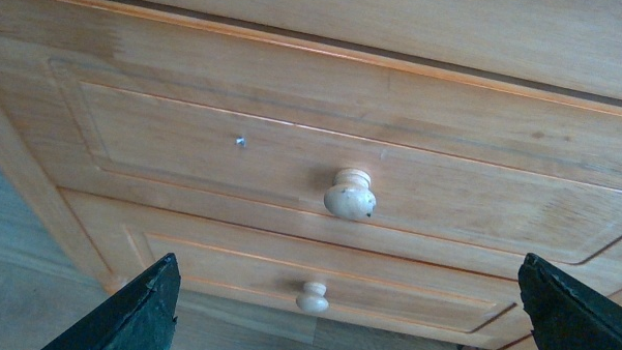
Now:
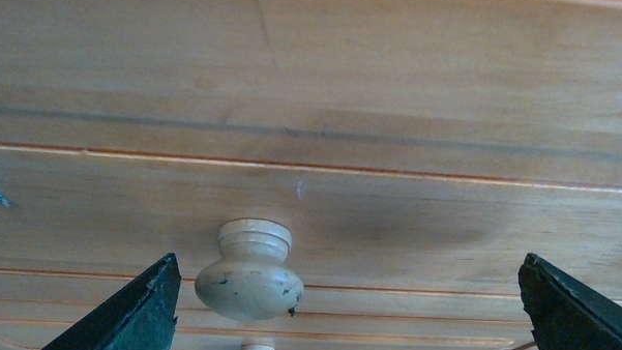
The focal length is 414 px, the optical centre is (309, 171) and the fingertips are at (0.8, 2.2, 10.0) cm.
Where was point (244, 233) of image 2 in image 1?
[349, 175]
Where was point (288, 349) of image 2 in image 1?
[334, 290]
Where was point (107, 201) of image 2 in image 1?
[292, 149]
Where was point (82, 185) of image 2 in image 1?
[286, 139]
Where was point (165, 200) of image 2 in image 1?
[319, 152]
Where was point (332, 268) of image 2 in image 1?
[385, 208]
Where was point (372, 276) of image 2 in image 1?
[406, 218]
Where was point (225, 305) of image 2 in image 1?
[341, 202]
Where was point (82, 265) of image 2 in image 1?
[246, 191]
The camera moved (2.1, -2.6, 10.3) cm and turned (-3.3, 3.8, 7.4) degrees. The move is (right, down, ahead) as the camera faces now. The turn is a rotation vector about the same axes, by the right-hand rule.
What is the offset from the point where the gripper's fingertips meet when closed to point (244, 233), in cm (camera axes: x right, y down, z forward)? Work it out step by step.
Same point in image 1: (349, 175)
Lens distortion: small
Without the rotation = (349, 175) rotated by (3.3, -3.8, -7.4) degrees = (320, 148)
Shift in y = 148 − 233 = -85 px
Pixels from centre = 148 − 171 = -23 px
Depth = (focal length × move down − pixels from centre × move ahead) / shift = (414 × (-2.6) − (-23) × 10.3) / (-85) = (-1076.4 − (-236.9)) / (-85) = -839.5 / (-85) = 9.9 cm
Right of the camera = (x − centre x) × depth / focal length = (244 − 309) × 9.9 / 414 = -1.6 cm
Down from the camera = (y − centre y) × depth / focal length = (233 − 171) × 9.9 / 414 = 1.5 cm
From the fingertips = (right, down, depth) − fingertips = (-1.6, 1.5, 9.9) − (0.8, 2.2, 10.0) = (-2.4, -0.7, -0.1) cm
Between the fingers? maybe
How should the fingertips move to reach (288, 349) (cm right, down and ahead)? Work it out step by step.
Same point in image 1: (334, 290)
Lens distortion: small
Without the rotation = (334, 290) rotated by (3.3, -3.8, -7.4) degrees = (320, 262)
Shift in y = 262 − 349 = -87 px
Pixels from centre = 262 − 171 = 91 px
Depth = (focal length × move down − pixels from centre × move ahead) / shift = (414 × (-2.6) − 91 × 10.3) / (-87) = (-1076.4 − 937.3) / (-87) = -2013.7 / (-87) = 23.1 cm
Right of the camera = (x − centre x) × depth / focal length = (288 − 309) × 23.1 / 414 = -1.2 cm
Down from the camera = (y − centre y) × depth / focal length = (349 − 171) × 23.1 / 414 = 9.9 cm
From the fingertips = (right, down, depth) − fingertips = (-1.2, 9.9, 23.1) − (0.8, 2.2, 10.0) = (-2.0, 7.7, 13.1) cm
Between the fingers? no
